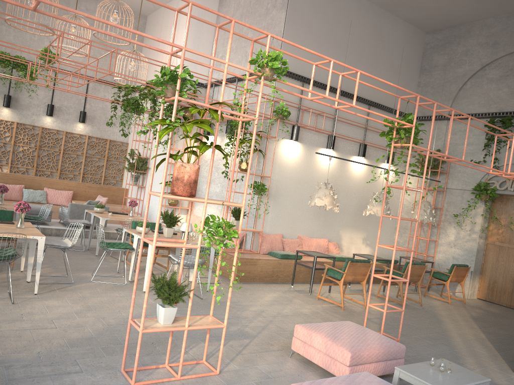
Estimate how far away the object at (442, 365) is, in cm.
441.0
